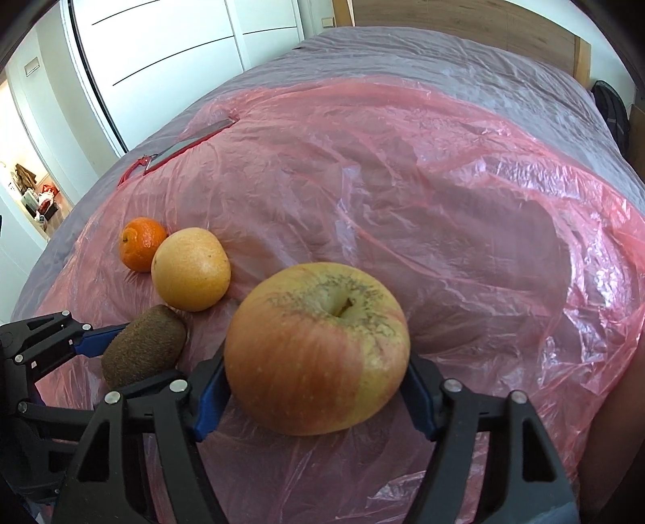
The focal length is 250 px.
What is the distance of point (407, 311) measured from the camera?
10.1cm

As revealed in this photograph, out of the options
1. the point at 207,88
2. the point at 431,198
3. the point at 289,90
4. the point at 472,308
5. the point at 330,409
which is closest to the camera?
the point at 330,409

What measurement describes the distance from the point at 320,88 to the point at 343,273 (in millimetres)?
294

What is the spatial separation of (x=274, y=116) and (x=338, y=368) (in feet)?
0.869

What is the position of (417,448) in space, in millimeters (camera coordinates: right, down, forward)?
(43, 74, 77)

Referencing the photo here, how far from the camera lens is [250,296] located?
0.292 ft

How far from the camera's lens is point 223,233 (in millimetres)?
150

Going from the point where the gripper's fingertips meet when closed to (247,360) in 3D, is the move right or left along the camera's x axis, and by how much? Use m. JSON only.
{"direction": "left", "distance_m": 0.022}

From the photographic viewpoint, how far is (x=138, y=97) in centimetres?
52.2

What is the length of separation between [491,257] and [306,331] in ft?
0.325

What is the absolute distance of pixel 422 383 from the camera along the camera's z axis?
7.4 cm

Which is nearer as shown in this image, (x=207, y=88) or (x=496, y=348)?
(x=496, y=348)

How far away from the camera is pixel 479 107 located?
0.633 ft

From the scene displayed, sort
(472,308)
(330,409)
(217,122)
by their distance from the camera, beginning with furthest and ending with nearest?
(217,122), (472,308), (330,409)

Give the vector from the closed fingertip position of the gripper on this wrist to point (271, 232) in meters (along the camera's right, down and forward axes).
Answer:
(-0.026, -0.058, 0.013)

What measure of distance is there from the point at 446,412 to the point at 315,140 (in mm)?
194

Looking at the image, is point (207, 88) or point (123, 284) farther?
point (207, 88)

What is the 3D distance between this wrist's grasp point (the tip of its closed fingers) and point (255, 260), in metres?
0.055

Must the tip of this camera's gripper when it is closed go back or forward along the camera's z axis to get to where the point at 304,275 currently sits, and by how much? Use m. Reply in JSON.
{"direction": "back", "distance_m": 0.038}

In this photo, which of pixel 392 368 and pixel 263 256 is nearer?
pixel 392 368

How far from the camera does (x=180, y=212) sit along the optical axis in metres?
0.177

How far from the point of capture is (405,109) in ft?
0.674

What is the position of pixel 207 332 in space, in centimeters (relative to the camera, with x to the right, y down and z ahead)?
(-6.1, 3.5, 12.9)

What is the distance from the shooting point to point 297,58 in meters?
0.605

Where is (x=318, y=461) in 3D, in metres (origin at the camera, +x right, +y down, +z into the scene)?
(0.001, 0.081, 0.082)

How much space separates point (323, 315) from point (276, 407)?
3.4 centimetres

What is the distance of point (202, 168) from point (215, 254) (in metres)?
0.125
